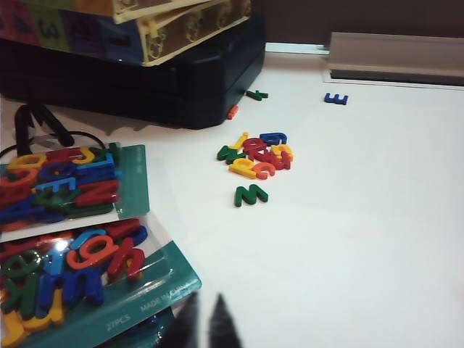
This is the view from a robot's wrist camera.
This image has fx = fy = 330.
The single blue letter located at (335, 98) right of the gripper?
Yes.

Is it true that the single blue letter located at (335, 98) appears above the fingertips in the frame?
Yes.

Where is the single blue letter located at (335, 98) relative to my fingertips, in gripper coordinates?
Right 149 mm, down 59 mm, forward 417 mm.

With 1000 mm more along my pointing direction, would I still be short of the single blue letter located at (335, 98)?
No.

